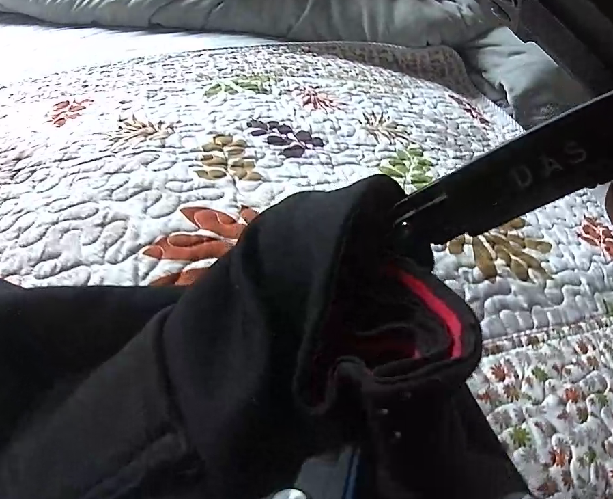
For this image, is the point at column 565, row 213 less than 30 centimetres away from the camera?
No
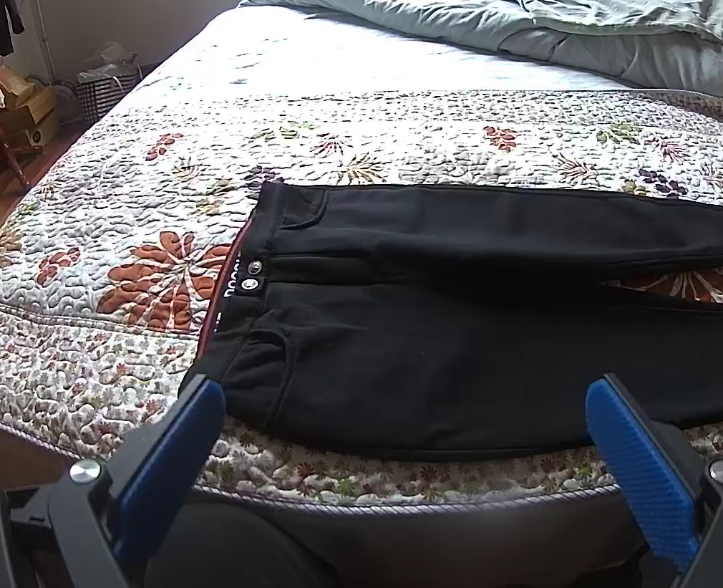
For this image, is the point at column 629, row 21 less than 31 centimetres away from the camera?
No
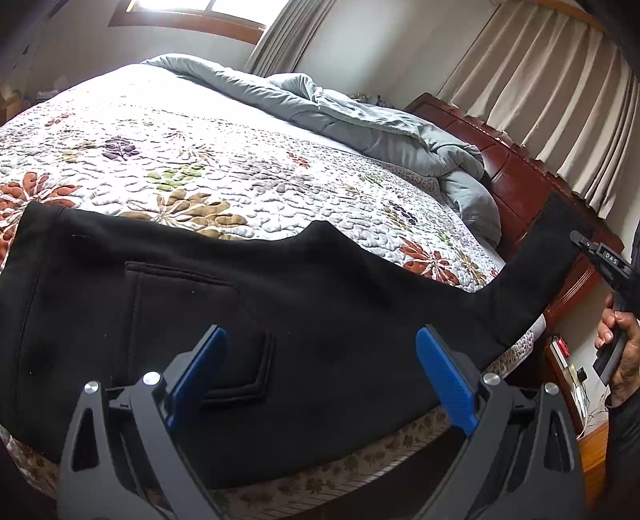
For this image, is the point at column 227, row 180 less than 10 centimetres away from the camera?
No
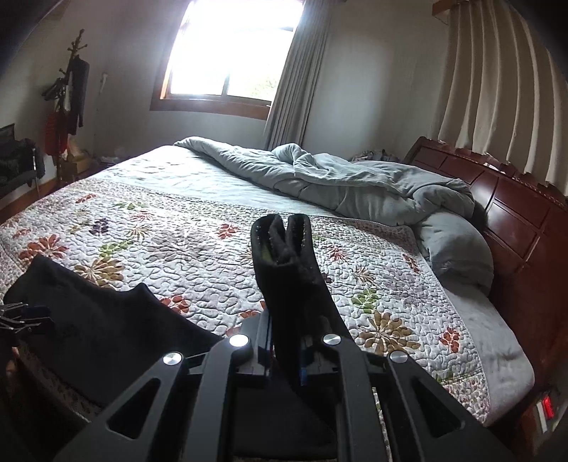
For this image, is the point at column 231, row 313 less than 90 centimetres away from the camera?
Yes
